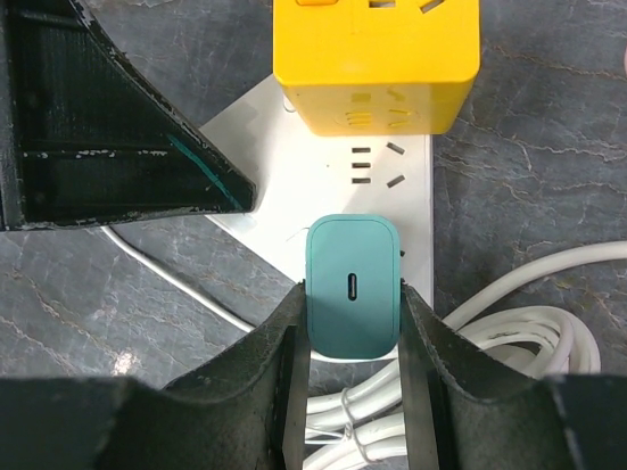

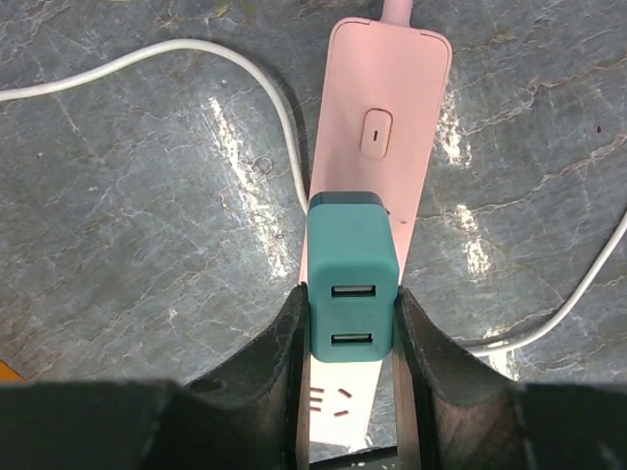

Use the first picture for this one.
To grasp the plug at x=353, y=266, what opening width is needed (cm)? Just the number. 2.8
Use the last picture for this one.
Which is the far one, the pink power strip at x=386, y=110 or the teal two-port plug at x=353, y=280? pink power strip
